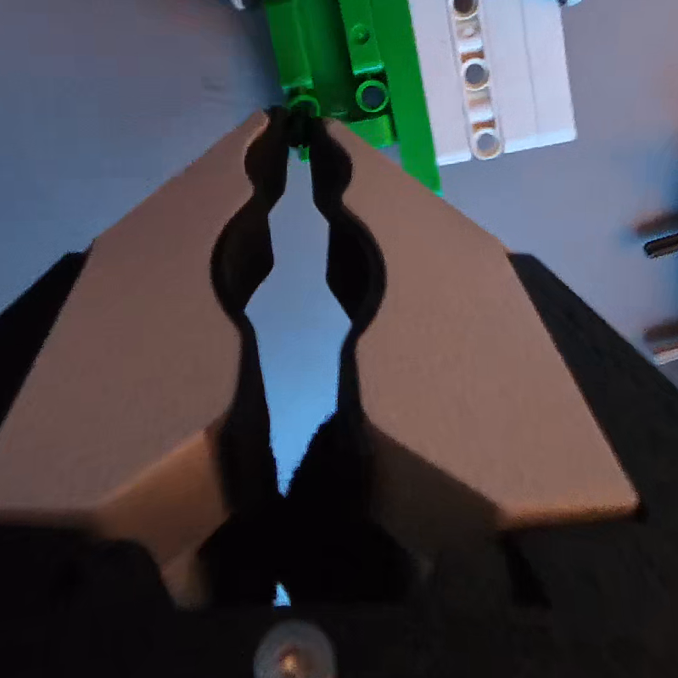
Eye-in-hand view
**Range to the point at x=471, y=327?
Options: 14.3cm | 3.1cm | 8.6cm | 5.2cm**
8.6cm

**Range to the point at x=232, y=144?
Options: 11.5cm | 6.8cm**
11.5cm

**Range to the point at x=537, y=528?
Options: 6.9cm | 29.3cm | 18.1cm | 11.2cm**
6.9cm

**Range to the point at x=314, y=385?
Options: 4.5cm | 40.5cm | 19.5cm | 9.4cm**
19.5cm

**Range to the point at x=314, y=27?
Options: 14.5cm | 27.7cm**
14.5cm

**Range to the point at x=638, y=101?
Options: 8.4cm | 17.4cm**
17.4cm

